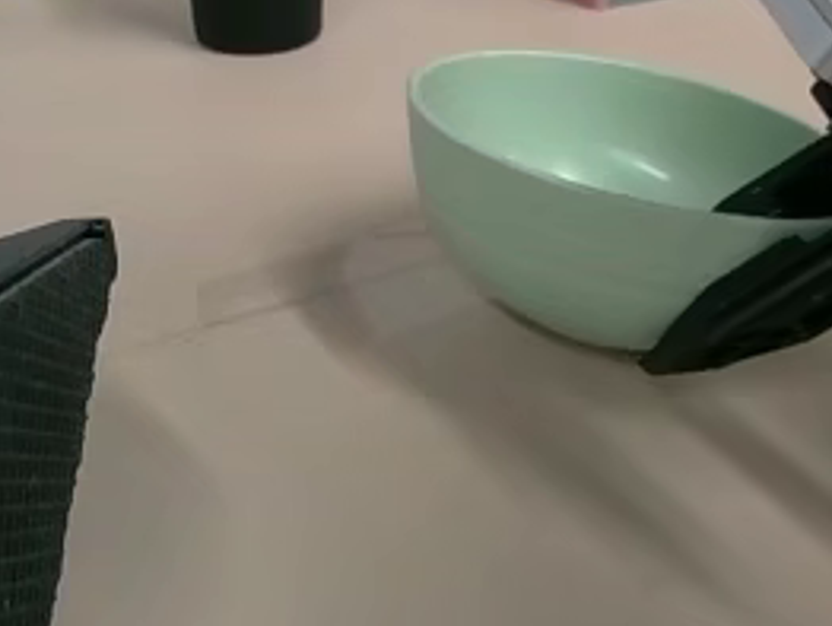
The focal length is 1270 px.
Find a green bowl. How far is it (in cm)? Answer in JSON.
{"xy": [620, 204], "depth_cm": 30.8}
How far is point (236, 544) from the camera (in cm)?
29.2
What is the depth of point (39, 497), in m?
0.08
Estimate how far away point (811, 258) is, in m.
0.30
